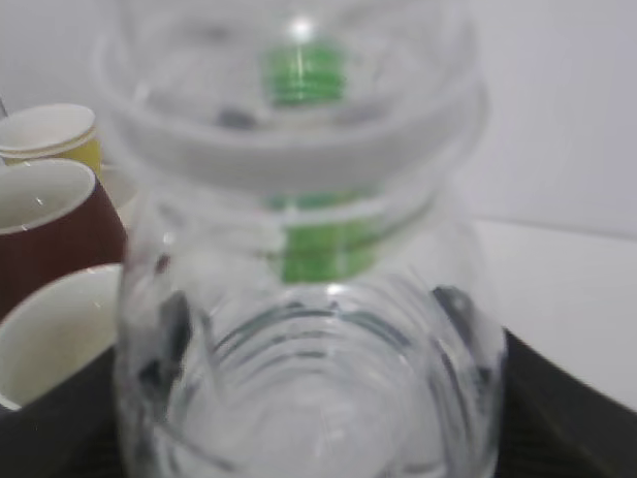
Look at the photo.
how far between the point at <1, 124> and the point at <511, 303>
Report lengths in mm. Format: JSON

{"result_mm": 383}

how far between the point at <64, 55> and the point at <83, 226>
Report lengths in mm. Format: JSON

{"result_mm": 220}

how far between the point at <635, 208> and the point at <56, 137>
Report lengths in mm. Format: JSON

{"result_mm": 404}

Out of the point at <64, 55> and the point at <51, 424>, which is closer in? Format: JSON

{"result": "point at <51, 424>"}

